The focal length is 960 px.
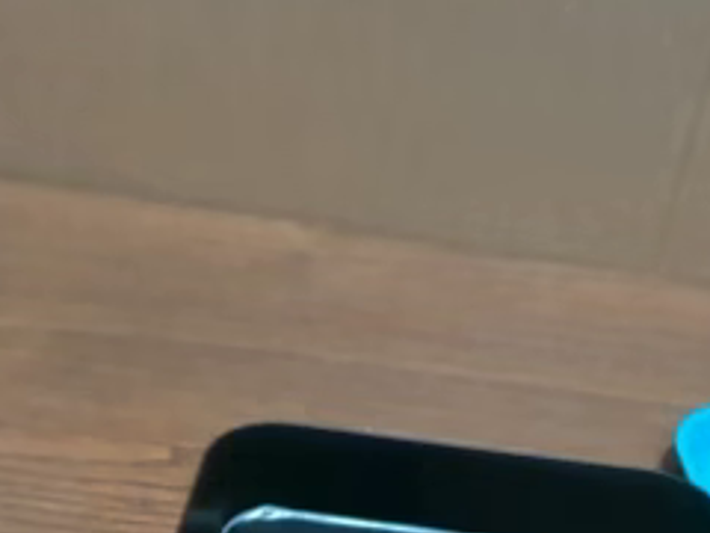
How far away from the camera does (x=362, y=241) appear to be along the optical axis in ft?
1.974

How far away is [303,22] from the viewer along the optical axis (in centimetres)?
57.1

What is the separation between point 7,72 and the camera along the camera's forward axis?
0.599 m

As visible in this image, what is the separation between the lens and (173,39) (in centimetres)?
58.2

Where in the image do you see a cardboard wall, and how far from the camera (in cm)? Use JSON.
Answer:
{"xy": [471, 28], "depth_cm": 56.3}

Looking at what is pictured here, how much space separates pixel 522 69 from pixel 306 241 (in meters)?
0.164

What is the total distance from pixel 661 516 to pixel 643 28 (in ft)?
1.034

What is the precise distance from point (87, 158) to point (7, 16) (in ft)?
0.289

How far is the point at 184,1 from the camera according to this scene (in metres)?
0.572

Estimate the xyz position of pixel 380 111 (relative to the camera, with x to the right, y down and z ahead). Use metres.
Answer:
(0.017, -0.092, 0.588)

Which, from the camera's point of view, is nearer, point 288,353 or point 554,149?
point 288,353

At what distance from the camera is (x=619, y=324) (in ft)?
1.776

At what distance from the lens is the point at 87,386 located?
433mm

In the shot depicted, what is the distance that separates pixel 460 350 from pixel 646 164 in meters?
0.188

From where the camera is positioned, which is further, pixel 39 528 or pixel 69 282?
pixel 69 282

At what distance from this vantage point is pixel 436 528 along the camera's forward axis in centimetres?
35.9

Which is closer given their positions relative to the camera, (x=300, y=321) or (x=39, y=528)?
(x=39, y=528)

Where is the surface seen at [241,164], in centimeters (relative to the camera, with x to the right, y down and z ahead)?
(-6.7, -6.1, 60.8)
